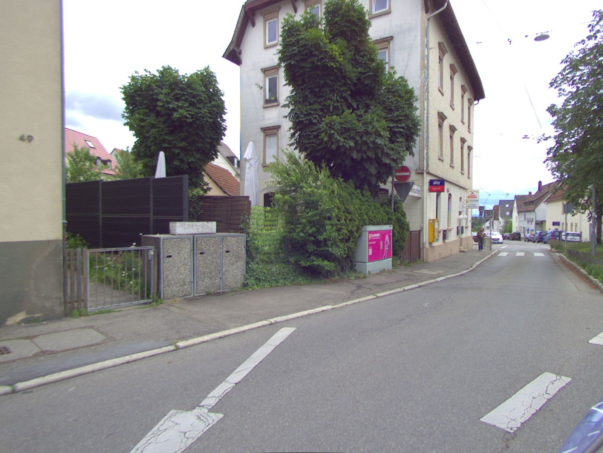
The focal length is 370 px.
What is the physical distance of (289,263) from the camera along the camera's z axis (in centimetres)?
1017

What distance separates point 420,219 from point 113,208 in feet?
40.8

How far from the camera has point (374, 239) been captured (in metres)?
12.0

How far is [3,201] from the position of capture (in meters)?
5.52

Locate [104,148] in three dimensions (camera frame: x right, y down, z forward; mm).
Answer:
(-29943, -11348, 56967)

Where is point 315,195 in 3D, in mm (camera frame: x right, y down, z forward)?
(398, -814, 10316)

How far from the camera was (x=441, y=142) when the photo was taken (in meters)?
19.2

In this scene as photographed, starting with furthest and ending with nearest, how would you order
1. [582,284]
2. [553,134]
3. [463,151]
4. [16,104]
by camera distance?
[463,151] > [553,134] > [582,284] > [16,104]

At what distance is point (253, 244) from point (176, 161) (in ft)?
33.1

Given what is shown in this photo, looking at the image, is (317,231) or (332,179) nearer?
(317,231)

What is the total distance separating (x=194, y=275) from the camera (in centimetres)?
786

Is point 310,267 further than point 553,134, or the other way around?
point 553,134

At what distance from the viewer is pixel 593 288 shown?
9121 millimetres

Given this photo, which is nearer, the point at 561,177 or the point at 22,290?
the point at 22,290

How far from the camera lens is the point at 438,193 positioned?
1934 centimetres

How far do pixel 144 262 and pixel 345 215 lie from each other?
5.85 meters

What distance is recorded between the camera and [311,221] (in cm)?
1044

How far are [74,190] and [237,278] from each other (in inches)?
288

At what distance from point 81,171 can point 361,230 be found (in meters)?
20.7

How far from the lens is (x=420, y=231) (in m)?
16.6

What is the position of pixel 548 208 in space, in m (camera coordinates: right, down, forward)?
(50.20, -3.44, 75.74)

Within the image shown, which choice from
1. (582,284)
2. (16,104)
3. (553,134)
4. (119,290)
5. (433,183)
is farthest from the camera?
(553,134)

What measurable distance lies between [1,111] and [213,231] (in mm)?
5268
